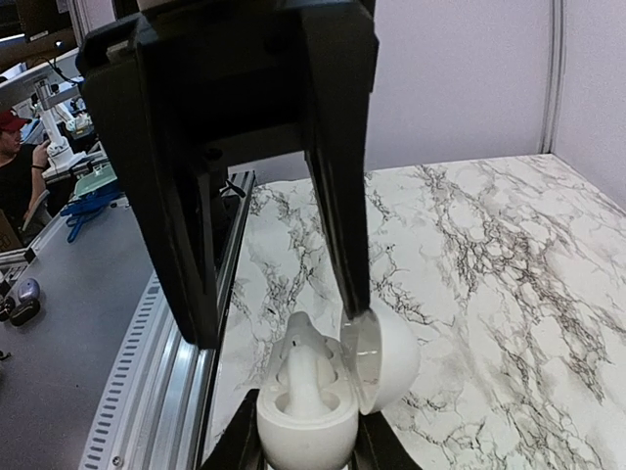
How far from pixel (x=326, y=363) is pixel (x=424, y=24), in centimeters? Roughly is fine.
About 68 centimeters.

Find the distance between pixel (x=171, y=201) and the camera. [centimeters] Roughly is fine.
About 8 centimeters.

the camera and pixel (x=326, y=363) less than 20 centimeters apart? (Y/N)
Y.

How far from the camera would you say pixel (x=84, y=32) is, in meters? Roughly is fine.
About 0.52 meters.

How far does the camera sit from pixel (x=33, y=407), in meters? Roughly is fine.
About 0.29 meters.

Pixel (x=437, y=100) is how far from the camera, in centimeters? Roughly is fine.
About 64 centimeters.

